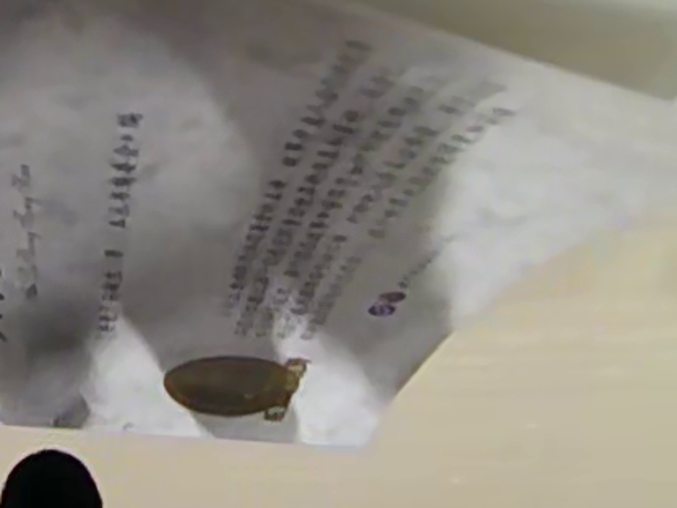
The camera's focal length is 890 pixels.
* **camera-to-spot at 7,78 distance:** 10 centimetres
* **the spot at 64,116 distance from lens:** 11 centimetres
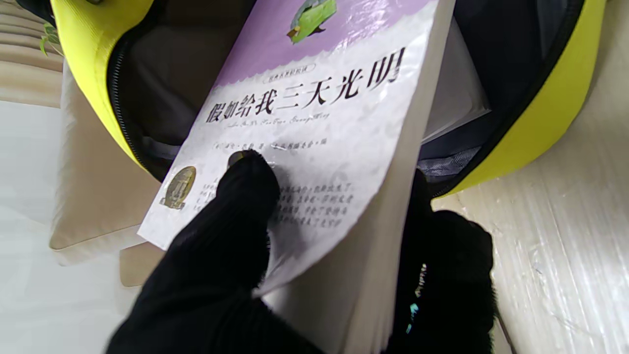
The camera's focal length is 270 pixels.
* **camera-to-pale book block at 452,98 distance:** 15 centimetres
* **the spot at 610,254 distance from lens:** 14 centimetres
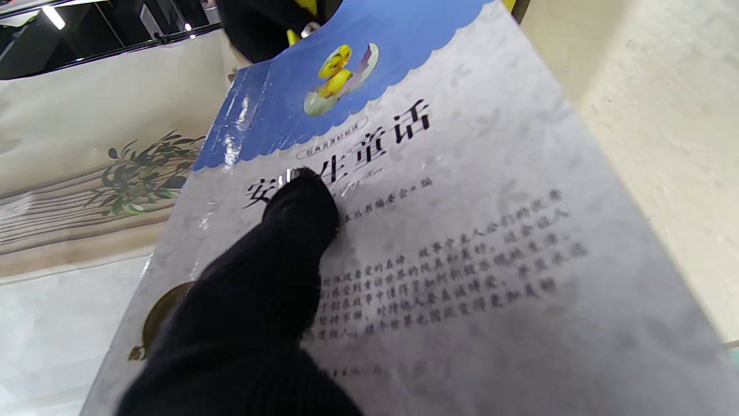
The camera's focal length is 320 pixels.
* **camera-to-spot at 664,231 distance:** 21 centimetres
* **the spot at 53,265 distance from lens:** 67 centimetres
